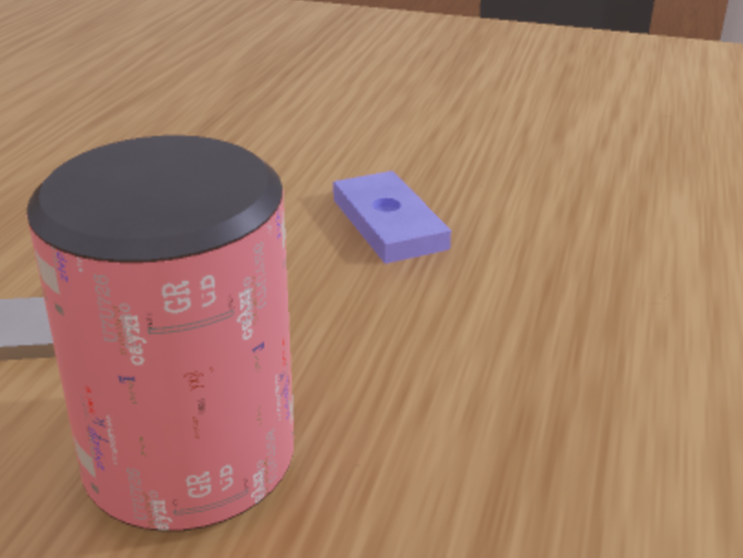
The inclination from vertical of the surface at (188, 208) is 90 deg.
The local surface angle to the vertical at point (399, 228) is 90 deg.
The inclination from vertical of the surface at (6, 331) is 90 deg.
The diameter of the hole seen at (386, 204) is 15 millimeters.
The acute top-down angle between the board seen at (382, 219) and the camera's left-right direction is 67 deg.
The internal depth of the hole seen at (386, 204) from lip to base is 5 millimeters.
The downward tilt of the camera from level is 33 deg.
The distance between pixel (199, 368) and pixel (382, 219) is 202 millimeters.
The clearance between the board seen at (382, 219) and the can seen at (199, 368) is 110 millimeters.
